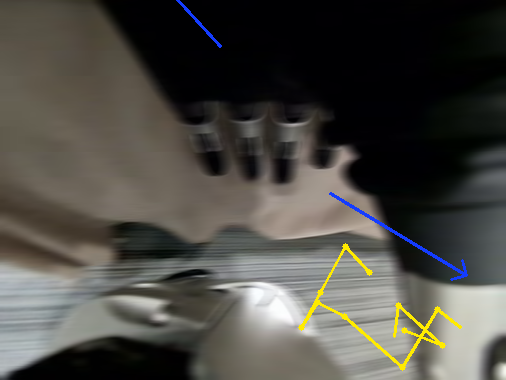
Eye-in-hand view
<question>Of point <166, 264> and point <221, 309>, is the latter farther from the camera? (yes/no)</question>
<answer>No.</answer>
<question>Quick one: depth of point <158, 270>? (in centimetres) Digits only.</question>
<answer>53.5</answer>
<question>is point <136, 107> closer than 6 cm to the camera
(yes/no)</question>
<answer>No.</answer>
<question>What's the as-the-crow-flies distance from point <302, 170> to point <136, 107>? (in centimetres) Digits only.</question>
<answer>12.7</answer>
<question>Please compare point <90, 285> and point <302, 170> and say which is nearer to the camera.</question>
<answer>point <302, 170></answer>
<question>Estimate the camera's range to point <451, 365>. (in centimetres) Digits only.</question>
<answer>7.9</answer>
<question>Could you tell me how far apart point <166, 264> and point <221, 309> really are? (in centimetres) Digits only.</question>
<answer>46.5</answer>
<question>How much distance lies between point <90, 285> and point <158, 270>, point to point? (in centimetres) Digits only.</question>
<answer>13.3</answer>
